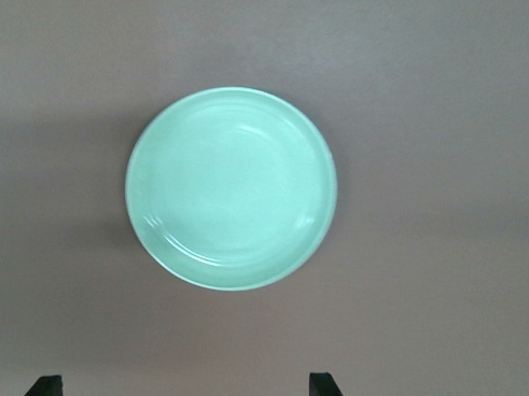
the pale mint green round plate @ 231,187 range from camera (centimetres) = 41.5
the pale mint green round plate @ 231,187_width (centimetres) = 20.0
